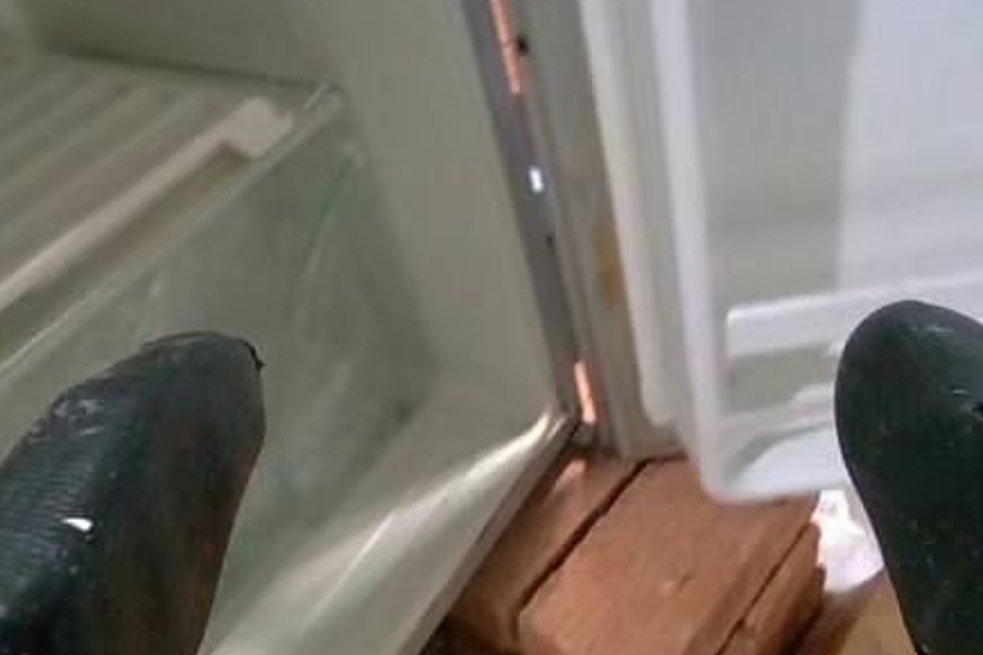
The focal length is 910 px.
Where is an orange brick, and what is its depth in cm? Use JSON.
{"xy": [622, 631], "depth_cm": 54.3}
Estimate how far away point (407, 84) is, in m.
0.447
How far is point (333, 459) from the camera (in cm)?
56.9
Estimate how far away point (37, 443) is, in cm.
6.9
